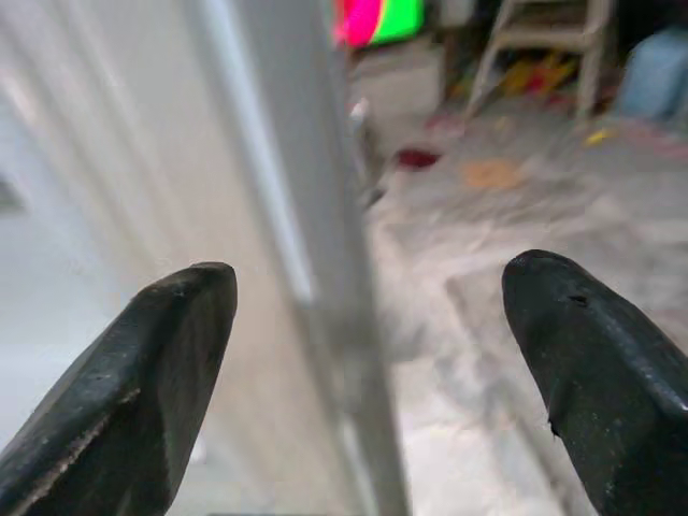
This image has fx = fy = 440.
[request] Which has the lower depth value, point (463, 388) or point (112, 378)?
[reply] Point (112, 378)
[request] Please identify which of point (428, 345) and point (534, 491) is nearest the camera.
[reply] Point (534, 491)
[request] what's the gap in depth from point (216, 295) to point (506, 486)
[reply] 68.8 cm
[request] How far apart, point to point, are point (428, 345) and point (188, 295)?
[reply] 99.4 cm
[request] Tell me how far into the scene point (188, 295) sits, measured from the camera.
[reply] 7.6 cm
